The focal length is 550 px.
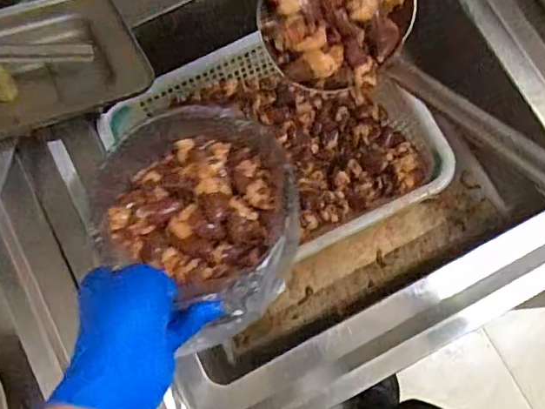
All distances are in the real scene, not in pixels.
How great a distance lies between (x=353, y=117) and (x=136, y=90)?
34.3cm

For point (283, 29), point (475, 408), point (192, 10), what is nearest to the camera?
point (283, 29)

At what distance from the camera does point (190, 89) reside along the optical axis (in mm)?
733

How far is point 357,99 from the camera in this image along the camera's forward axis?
769mm

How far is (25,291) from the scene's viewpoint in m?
0.58

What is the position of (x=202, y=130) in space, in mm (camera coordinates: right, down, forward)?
(-62, -65, 488)

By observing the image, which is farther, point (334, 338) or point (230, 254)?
point (334, 338)

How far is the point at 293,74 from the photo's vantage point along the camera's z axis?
471mm

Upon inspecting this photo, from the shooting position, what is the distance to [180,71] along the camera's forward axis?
0.72 metres

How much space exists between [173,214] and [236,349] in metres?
0.34

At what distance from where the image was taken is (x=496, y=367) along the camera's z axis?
132.0 centimetres

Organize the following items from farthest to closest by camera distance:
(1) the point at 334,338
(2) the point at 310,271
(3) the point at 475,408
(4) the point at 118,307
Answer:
(3) the point at 475,408, (2) the point at 310,271, (1) the point at 334,338, (4) the point at 118,307

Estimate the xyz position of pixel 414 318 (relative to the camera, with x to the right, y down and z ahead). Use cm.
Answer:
(14.7, 11.7, 57.0)

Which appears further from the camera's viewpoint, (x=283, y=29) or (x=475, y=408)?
(x=475, y=408)

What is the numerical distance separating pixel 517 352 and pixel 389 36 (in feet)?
3.50

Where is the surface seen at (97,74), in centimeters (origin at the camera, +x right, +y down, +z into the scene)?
(-18.0, -13.4, 56.9)

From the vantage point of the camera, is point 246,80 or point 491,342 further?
point 491,342

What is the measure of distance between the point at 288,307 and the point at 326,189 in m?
0.17

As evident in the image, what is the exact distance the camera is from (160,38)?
0.69 meters

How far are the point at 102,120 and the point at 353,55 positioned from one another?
1.205 ft

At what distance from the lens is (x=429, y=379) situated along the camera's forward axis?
1329 millimetres

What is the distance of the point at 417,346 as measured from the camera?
574mm

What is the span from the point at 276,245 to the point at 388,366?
0.24 m
